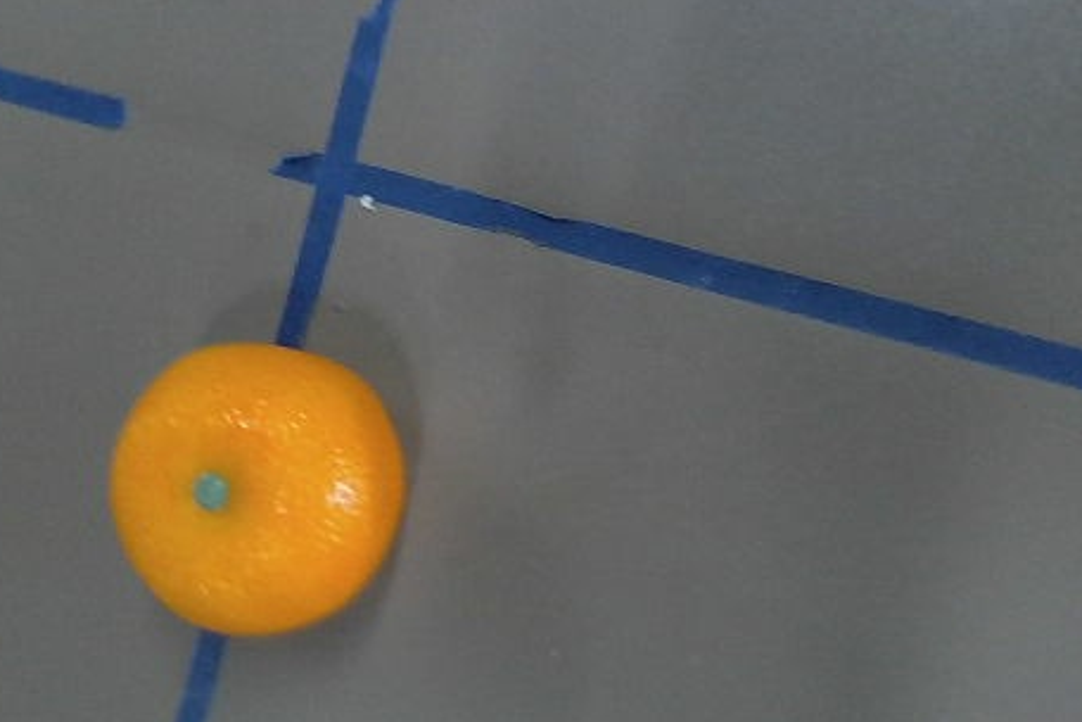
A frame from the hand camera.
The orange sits two hundred sixty-nine millimetres from the camera.
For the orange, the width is seventy-four millimetres.
